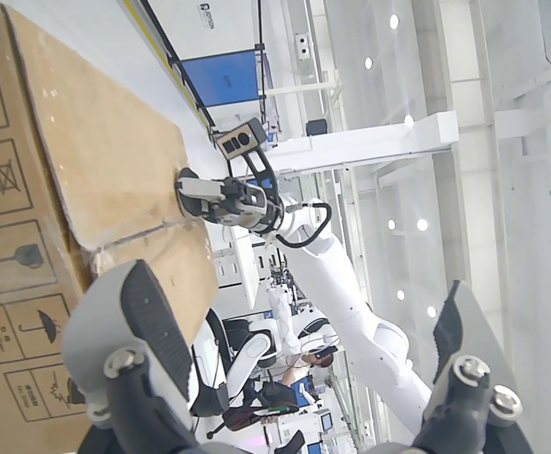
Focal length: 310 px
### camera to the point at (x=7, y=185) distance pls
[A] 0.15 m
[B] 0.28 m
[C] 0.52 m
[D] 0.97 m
[A]

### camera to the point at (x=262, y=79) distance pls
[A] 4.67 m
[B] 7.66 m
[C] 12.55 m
[A]

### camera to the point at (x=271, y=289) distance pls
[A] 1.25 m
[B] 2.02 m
[B]

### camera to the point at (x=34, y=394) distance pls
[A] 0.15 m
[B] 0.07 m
[A]

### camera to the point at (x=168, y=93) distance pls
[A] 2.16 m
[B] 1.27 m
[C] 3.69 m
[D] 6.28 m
[C]

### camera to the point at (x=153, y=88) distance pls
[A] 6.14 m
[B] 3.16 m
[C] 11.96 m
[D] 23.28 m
[B]

